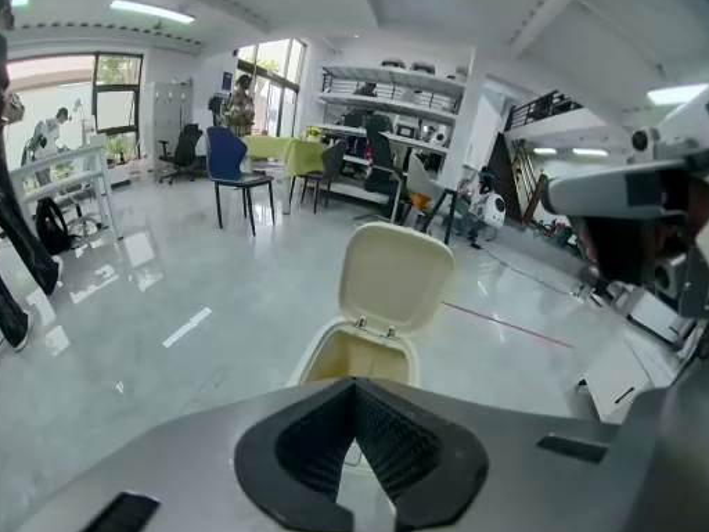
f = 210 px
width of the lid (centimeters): 18.5
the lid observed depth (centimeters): 35.0
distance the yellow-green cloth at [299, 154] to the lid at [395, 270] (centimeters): 198.0
